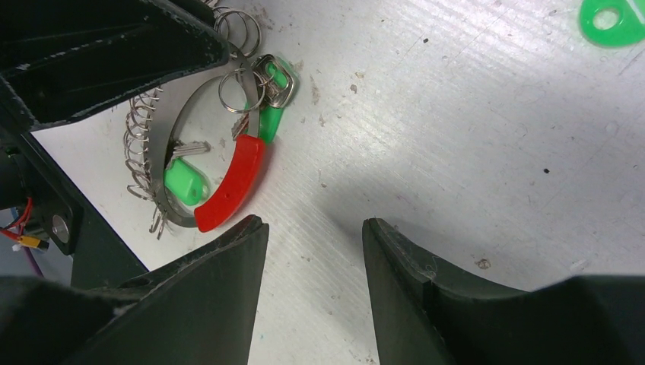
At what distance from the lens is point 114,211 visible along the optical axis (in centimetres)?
28.6

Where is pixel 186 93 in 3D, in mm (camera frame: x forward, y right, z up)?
(205, -83, 55)

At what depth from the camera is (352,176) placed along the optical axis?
0.16 meters

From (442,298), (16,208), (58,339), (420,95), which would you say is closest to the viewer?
(58,339)

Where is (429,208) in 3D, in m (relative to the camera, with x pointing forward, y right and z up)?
(0.145, 0.048, -0.012)

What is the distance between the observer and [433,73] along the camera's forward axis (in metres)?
0.13

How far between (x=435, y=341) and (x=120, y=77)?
0.14 m

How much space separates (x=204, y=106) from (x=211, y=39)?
67 millimetres

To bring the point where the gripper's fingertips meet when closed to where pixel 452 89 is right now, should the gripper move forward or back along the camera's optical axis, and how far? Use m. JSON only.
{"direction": "back", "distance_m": 0.020}

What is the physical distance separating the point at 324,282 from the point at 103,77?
143 mm

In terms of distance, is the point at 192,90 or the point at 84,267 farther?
the point at 84,267

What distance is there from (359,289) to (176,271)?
0.373 feet

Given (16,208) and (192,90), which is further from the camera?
(16,208)

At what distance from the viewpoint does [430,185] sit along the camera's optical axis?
14.3 centimetres

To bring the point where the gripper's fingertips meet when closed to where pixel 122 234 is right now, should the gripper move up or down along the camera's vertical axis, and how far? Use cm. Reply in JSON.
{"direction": "down", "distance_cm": 2.8}

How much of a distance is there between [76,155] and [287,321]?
24.8 centimetres

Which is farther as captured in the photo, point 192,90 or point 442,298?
point 192,90

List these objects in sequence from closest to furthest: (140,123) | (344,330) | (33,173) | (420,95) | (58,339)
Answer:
(58,339) → (420,95) → (344,330) → (140,123) → (33,173)

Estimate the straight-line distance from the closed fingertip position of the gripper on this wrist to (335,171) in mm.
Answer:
30

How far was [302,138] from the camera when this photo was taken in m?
0.17

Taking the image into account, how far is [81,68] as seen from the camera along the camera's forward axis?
122 millimetres

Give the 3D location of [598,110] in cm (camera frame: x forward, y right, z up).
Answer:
(10.9, 9.3, 2.4)

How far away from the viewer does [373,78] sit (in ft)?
0.47

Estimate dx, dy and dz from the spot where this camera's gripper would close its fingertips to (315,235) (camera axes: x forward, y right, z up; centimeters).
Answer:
(3.1, 0.0, -1.1)

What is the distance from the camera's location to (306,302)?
195 mm

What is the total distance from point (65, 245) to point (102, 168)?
0.400 feet

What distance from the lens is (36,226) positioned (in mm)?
363
